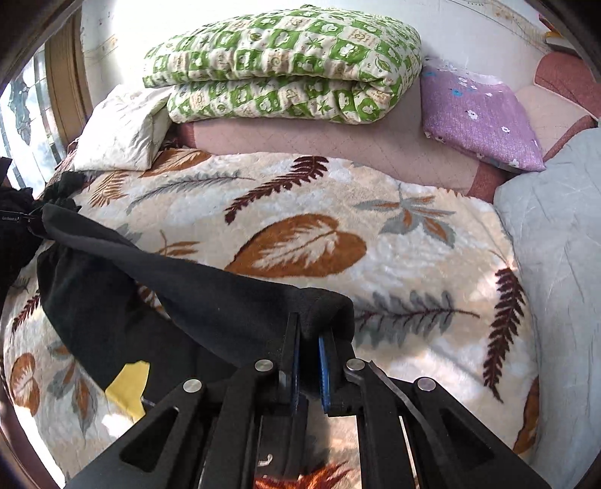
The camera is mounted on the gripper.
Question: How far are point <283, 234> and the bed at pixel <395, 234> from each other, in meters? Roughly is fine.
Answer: 0.15 m

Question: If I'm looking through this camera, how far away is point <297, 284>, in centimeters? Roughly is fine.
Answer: 24 cm

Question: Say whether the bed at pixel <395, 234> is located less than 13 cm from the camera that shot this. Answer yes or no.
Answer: No

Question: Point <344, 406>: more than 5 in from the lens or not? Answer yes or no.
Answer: No

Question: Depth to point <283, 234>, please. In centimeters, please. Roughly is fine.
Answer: 29 cm

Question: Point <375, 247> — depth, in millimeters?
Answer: 278 mm

